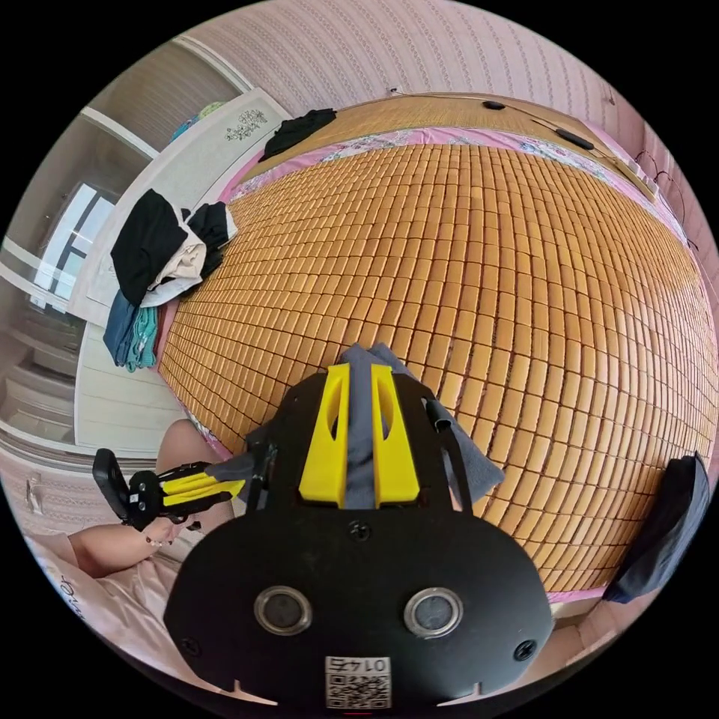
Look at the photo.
Q1. Could you check if pixel (427, 264) is closer to the camera than 0.2 m? Write 1 for yes and 0 for no.
A1. 0

Q2. what is distance between pixel (526, 274) and pixel (455, 225)
A2. Around 0.133 m

Q3. Between pixel (205, 250) and pixel (427, 264), what's the distance?
A3. Around 0.568 m

Q4. Looking at this photo, what's the depth of pixel (267, 219)?
A4. Around 0.467 m

Q5. How much distance separates the camera from pixel (404, 271)?
A5. Around 0.276 m

Q6. Pixel (205, 250) — depth?
A6. Around 0.424 m

Q7. Pixel (526, 274) — depth?
A7. Around 0.209 m

Q8. Estimate the distance from the camera to pixel (455, 225).
A8. Around 0.262 m

